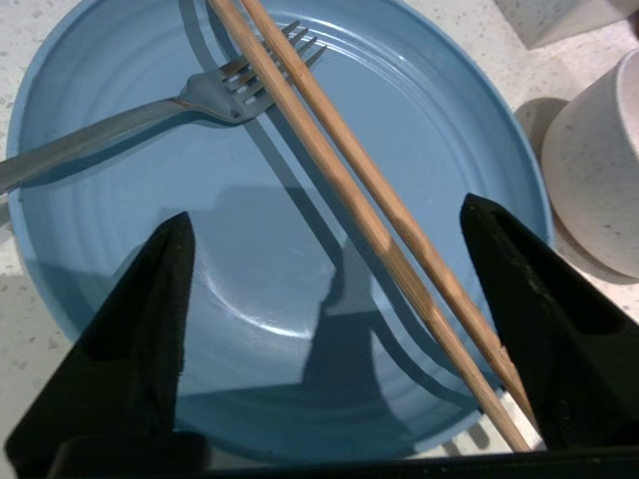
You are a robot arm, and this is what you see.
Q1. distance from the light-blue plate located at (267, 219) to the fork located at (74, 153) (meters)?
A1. Looks like 0.077 m.

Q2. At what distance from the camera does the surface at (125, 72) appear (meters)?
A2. I'd say 0.180 m.

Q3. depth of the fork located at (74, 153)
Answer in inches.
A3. Its depth is about 6.0 in.

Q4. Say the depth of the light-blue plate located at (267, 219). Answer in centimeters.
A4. The light-blue plate located at (267, 219) sits about 18.3 cm away.

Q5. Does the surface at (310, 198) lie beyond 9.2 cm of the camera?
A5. yes

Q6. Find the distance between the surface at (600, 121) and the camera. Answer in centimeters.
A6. Somewhere near 21.2 cm.

